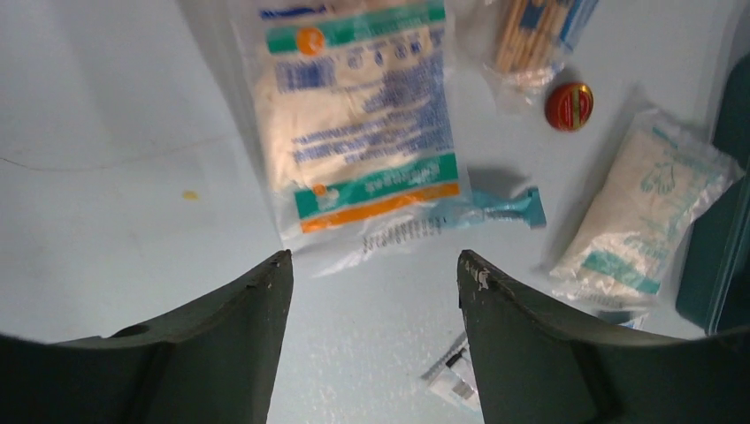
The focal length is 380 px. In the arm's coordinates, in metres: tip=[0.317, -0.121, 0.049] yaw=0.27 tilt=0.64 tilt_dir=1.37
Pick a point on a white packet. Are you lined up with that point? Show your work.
White packet: pixel (670, 176)
Where the gripper would land if it went straight down: (347, 228)
Offset right in the picture ≈ 0.192 m
Offset up in the picture ≈ 0.016 m
Picture right, in the arm's axes = (cos(yaw), sin(yaw)) = (cos(0.27), sin(0.27)) = (0.964, 0.267)
Picture up, in the arm's axes = (-sin(yaw), cos(yaw)) = (-0.267, 0.964)
Move = offset right × picture right + offset up × picture up = 0.192 × (0.964, 0.267) + 0.016 × (-0.267, 0.964) = (0.181, 0.067) m
Target = tip + move = (0.317, -0.121) + (0.181, 0.067) = (0.498, -0.054) m
Distance to move = √(0.181² + 0.067²) = 0.193 m
Lined up (within 0.02 m)? 0.193 ≥ 0.02, so no
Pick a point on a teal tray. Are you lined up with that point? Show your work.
Teal tray: pixel (715, 287)
Where the gripper would land if it went straight down: (347, 228)
Offset right in the picture ≈ 0.267 m
Offset up in the picture ≈ -0.072 m
Picture right, in the arm's axes = (cos(yaw), sin(yaw)) = (cos(0.27), sin(0.27)) = (0.964, 0.267)
Picture up, in the arm's axes = (-sin(yaw), cos(yaw)) = (-0.267, 0.964)
Move = offset right × picture right + offset up × picture up = 0.267 × (0.964, 0.267) + (-0.072) × (-0.267, 0.964) = (0.277, 0.002) m
Target = tip + move = (0.317, -0.121) + (0.277, 0.002) = (0.594, -0.119) m
Distance to move = √(0.277² + 0.002²) = 0.277 m
Lined up (within 0.02 m)? 0.277 ≥ 0.02, so no
